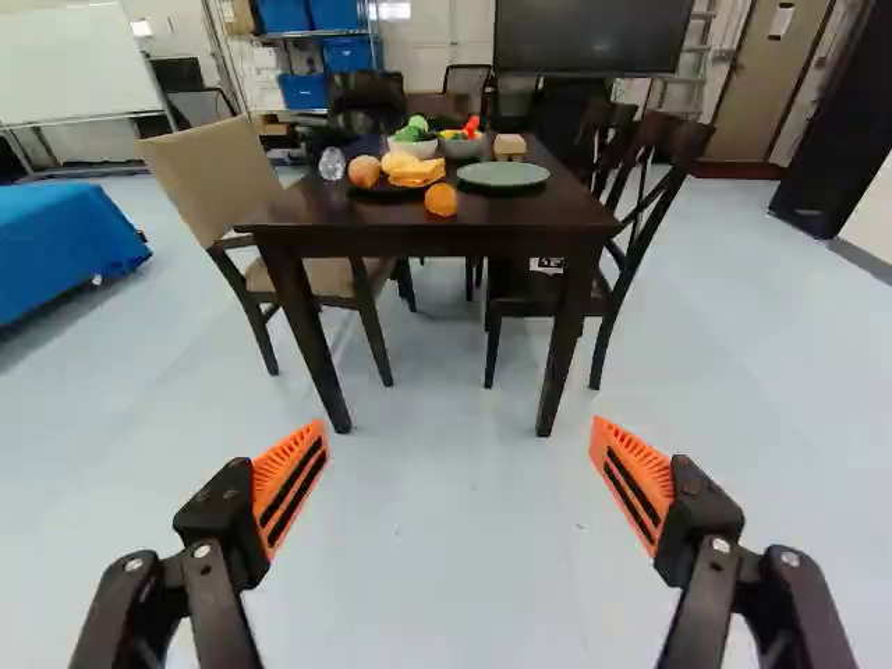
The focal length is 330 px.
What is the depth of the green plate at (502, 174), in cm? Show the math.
True size ≈ 25.1 cm
Edges: (457, 174), (549, 174)
Apparent size = 549 − 457 = 92 px
Distance from the camera = focal length × true size / apparent size = 330 × 25.1 / 92 = 90.0 cm
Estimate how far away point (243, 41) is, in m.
3.084
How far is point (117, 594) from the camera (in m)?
0.091
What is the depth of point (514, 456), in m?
1.059
